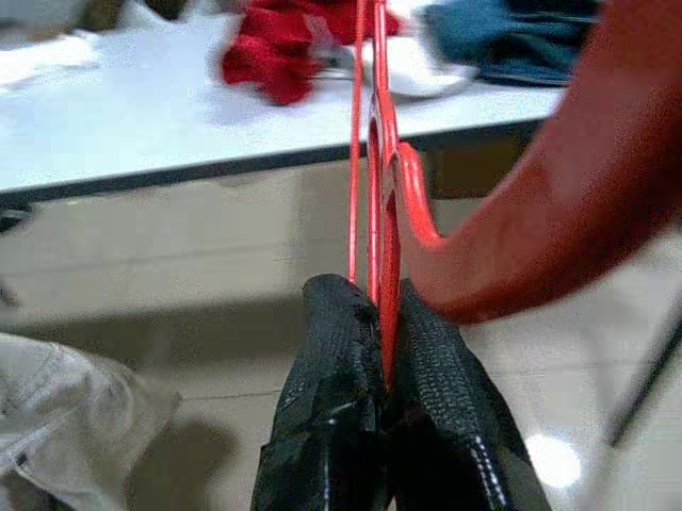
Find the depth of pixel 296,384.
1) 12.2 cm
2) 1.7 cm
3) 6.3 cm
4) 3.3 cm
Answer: 3)
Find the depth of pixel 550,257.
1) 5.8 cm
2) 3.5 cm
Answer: 1)
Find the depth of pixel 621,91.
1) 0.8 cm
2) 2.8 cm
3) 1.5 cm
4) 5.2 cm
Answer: 4)
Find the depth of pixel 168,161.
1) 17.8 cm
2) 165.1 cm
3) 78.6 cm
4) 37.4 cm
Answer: 4)
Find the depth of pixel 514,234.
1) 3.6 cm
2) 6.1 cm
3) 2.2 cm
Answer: 2)
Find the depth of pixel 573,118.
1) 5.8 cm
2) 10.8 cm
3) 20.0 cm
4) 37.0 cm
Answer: 1)
